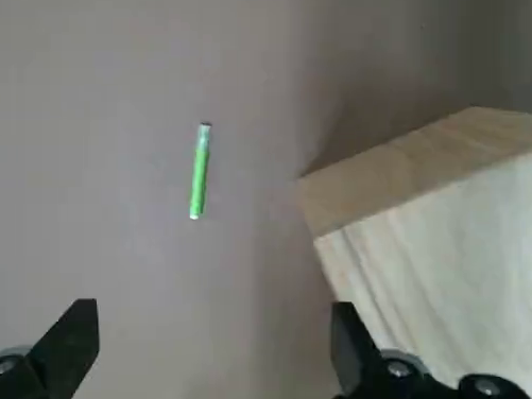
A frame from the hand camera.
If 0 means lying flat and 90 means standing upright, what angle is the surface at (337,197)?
90 deg
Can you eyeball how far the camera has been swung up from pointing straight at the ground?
16 deg
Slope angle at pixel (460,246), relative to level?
2 deg
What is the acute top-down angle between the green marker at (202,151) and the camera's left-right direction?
82 deg
